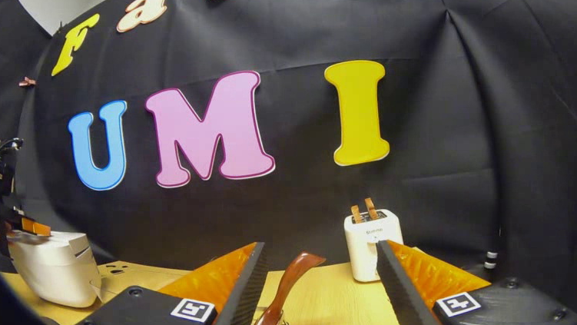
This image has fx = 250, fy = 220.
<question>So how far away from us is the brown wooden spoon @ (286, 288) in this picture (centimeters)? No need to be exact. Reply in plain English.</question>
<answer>The estimated depth of the brown wooden spoon @ (286, 288) from the camera is 25 centimetres.</answer>
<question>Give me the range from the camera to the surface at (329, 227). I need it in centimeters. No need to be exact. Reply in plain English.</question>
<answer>The z-distance from the camera to the surface at (329, 227) is 68 centimetres.</answer>
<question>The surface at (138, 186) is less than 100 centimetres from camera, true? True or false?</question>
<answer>True.</answer>
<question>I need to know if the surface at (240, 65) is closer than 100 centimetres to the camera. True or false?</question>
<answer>True.</answer>
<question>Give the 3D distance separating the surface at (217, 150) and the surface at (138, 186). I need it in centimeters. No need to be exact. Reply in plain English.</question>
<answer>The straight-line distance between the surface at (217, 150) and the surface at (138, 186) is 31 centimetres.</answer>
